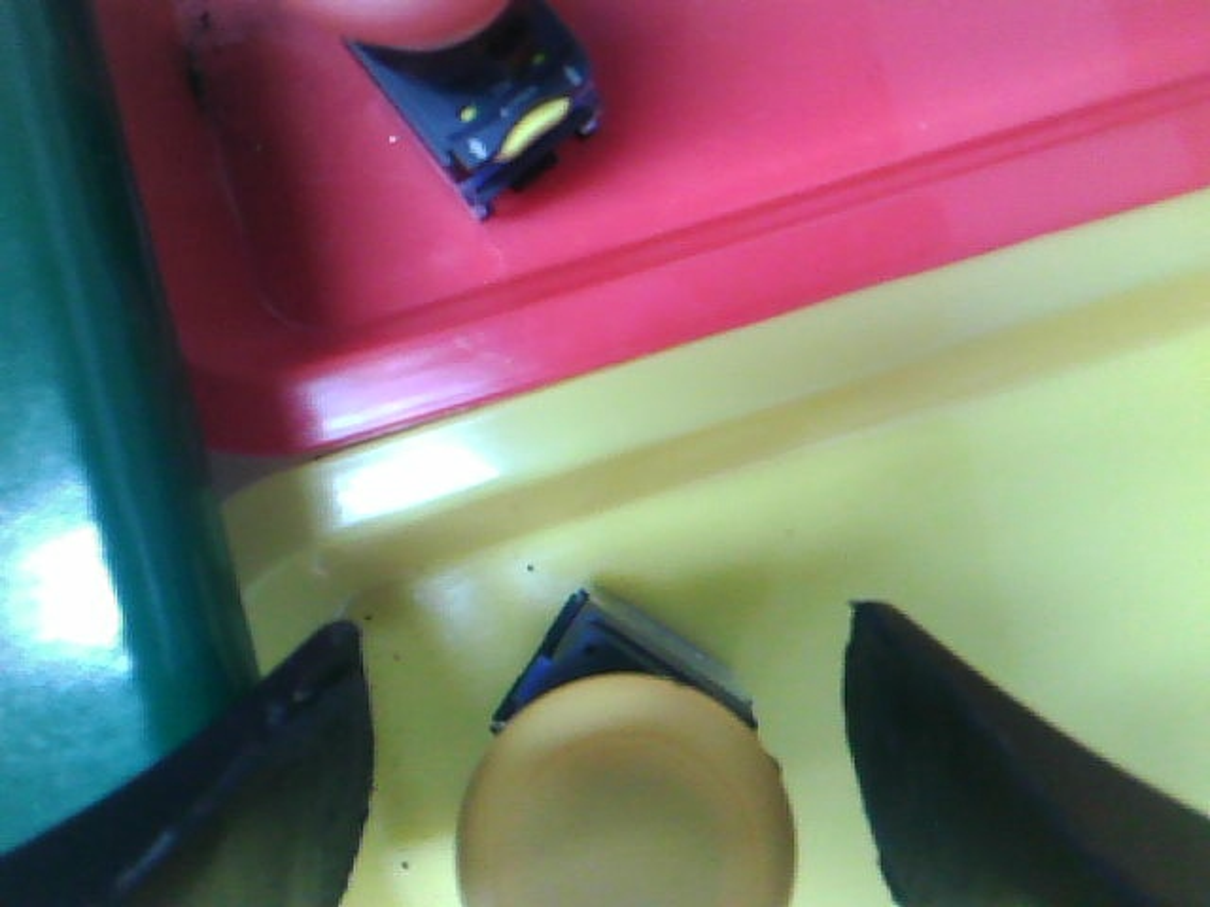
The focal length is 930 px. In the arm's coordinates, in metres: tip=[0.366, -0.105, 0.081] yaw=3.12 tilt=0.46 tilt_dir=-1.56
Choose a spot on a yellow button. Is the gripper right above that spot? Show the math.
Yellow button: pixel (624, 794)
Spot straight below the gripper: (623, 686)
Offset right in the picture ≈ -0.001 m
Offset up in the picture ≈ -0.010 m
Picture right, in the arm's axes = (cos(yaw), sin(yaw)) = (cos(3.12), sin(3.12)) = (-1.000, 0.022)
Picture up, in the arm's axes = (-sin(yaw), cos(yaw)) = (-0.022, -1.000)
Move = offset right × picture right + offset up × picture up = -0.001 × (-1.000, 0.022) + (-0.010) × (-0.022, -1.000) = (0.001, 0.010) m
New position = tip + move = (0.366, -0.105) + (0.001, 0.010) = (0.367, -0.095) m
Length of the move = √(0.001² + 0.010²) = 0.010 m
Lined up (within 0.02 m)? 0.010 < 0.02, so yes
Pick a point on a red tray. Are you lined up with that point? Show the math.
Red tray: pixel (796, 152)
Spot straight below the gripper: (623, 686)
Offset right in the picture ≈ 0.036 m
Offset up in the picture ≈ 0.093 m
Picture right, in the arm's axes = (cos(yaw), sin(yaw)) = (cos(3.12), sin(3.12)) = (-1.000, 0.022)
Picture up, in the arm's axes = (-sin(yaw), cos(yaw)) = (-0.022, -1.000)
Move = offset right × picture right + offset up × picture up = 0.036 × (-1.000, 0.022) + 0.093 × (-0.022, -1.000) = (-0.038, -0.092) m
New position = tip + move = (0.366, -0.105) + (-0.038, -0.092) = (0.328, -0.197) m
Length of the move = √((-0.038)² + (-0.092)²) = 0.100 m
Lined up (within 0.02 m)? 0.100 ≥ 0.02, so no
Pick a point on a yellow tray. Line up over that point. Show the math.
Yellow tray: pixel (968, 444)
Spot straight below the gripper: (623, 686)
Offset right in the picture ≈ 0.067 m
Offset up in the picture ≈ 0.034 m
Picture right, in the arm's axes = (cos(yaw), sin(yaw)) = (cos(3.12), sin(3.12)) = (-1.000, 0.022)
Picture up, in the arm's axes = (-sin(yaw), cos(yaw)) = (-0.022, -1.000)
Move = offset right × picture right + offset up × picture up = 0.067 × (-1.000, 0.022) + 0.034 × (-0.022, -1.000) = (-0.068, -0.033) m
New position = tip + move = (0.366, -0.105) + (-0.068, -0.033) = (0.298, -0.138) m
Length of the move = √((-0.068)² + (-0.033)²) = 0.076 m
Already lined up (within 0.02 m)? 0.076 ≥ 0.02, so no
